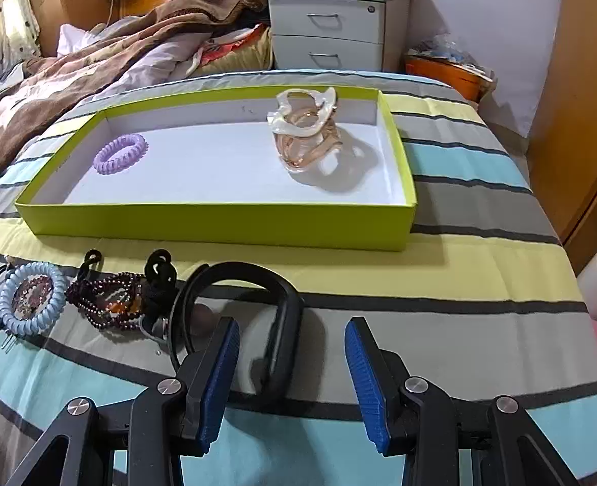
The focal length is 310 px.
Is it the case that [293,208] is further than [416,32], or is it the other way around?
[416,32]

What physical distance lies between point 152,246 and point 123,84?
2.041 ft

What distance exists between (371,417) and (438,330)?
0.248ft

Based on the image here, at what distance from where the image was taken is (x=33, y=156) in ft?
0.958

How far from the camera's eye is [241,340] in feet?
0.452

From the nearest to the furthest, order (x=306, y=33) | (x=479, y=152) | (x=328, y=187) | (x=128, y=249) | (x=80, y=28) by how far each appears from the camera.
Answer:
1. (x=128, y=249)
2. (x=328, y=187)
3. (x=479, y=152)
4. (x=306, y=33)
5. (x=80, y=28)

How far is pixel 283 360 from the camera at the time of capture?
4.56 inches

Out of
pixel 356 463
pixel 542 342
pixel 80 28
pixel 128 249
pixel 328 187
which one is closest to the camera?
pixel 356 463

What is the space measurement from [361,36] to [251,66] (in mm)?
377

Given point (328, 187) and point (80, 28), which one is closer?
point (328, 187)

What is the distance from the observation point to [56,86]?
29.21 inches

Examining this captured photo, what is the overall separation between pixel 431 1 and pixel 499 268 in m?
1.319

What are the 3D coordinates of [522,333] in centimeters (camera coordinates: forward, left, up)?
(12.7, -11.6, -4.6)

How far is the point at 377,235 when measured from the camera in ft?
0.515

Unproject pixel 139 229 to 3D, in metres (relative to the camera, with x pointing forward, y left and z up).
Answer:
(0.171, 0.095, 0.008)

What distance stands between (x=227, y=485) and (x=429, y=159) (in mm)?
244

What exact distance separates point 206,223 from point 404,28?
1244 mm

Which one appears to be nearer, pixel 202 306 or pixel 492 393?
pixel 492 393

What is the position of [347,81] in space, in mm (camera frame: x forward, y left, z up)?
(330, -58, 188)

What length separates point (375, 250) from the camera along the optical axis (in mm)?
166

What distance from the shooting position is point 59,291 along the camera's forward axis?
14.9 centimetres

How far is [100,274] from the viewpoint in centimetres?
16.3

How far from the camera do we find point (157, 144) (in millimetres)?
254
